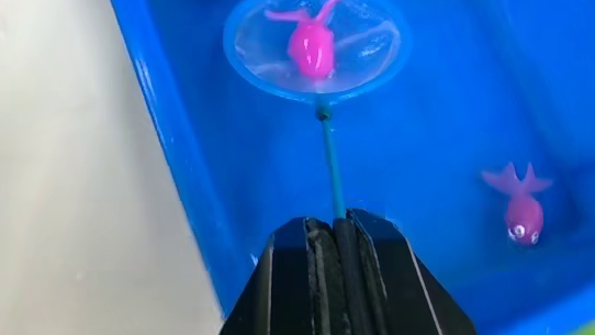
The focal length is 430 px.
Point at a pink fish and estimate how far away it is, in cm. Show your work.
Pixel: (525, 215)
Opposite edges: (510, 163), (540, 230)
Apparent span = √((540 − 510)² + (230 − 163)²) = 73 px
Real span ≈ 3.5 cm
Depth = focal length × real span ÷ apparent span = 430 × 3.5 ÷ 73 = 20.6 cm
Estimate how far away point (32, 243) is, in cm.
18.4
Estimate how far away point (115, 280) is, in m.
0.184
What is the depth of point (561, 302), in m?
0.144
